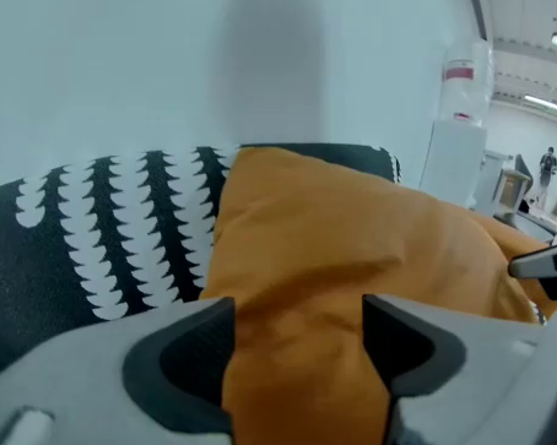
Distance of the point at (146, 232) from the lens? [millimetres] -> about 194 millimetres
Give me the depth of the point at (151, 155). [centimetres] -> about 20.3 centimetres
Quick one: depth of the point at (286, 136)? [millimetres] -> about 323 millimetres
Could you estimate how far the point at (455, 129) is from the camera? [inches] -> about 23.5 inches
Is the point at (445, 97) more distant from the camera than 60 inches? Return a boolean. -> false
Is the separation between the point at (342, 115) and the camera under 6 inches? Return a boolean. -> false
